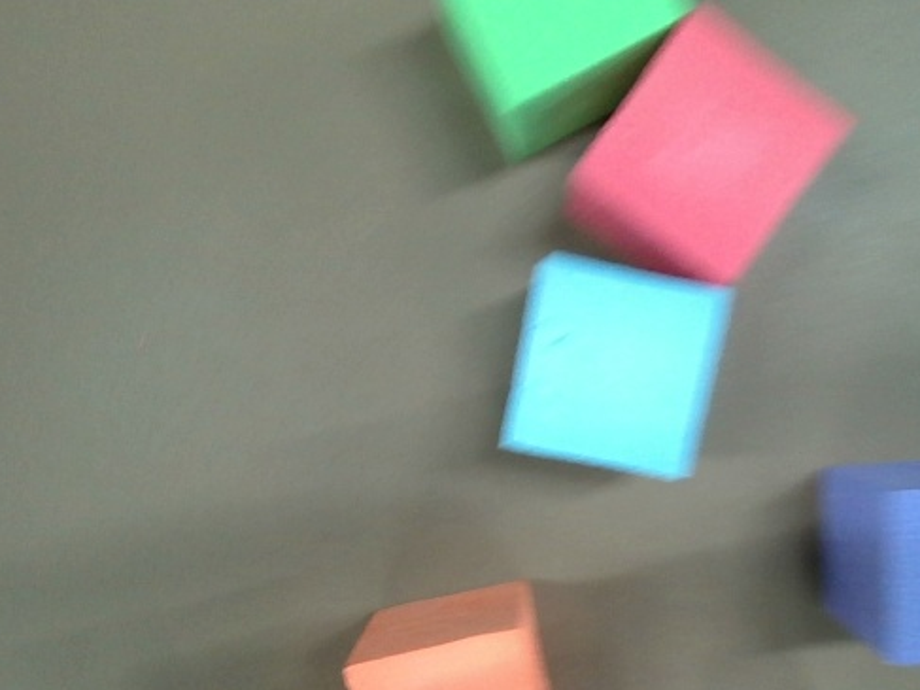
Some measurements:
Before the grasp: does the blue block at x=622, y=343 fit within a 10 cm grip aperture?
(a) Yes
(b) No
(a)
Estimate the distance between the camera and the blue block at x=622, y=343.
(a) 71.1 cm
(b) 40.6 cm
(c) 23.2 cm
(c)
